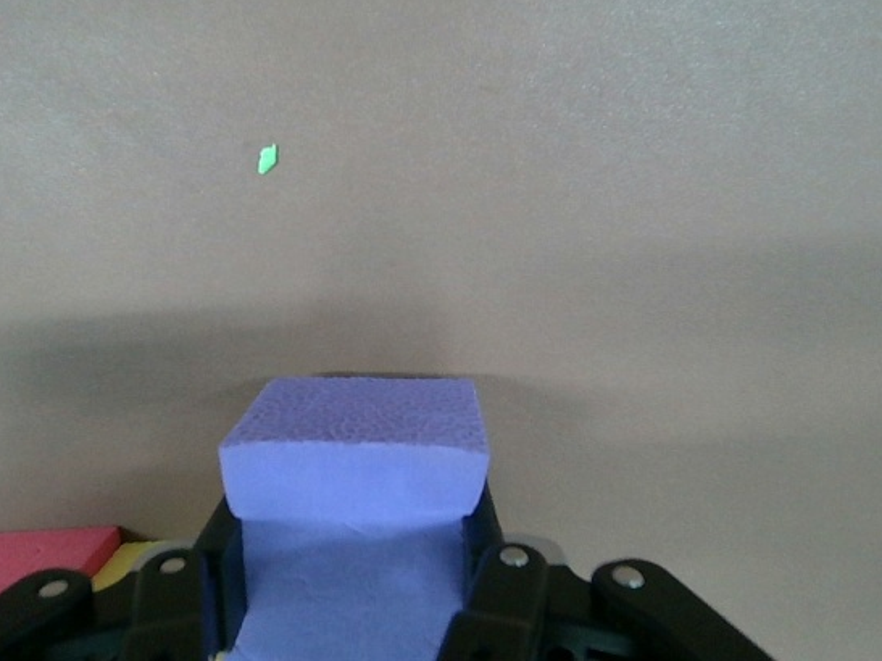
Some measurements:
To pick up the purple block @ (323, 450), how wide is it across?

The width of the purple block @ (323, 450) is 5.3 cm.

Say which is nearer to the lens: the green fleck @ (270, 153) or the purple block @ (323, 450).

Of the green fleck @ (270, 153) and the purple block @ (323, 450), the lower depth value goes to the purple block.

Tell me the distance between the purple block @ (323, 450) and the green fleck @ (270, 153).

The straight-line distance between the purple block @ (323, 450) and the green fleck @ (270, 153) is 10.3 cm.

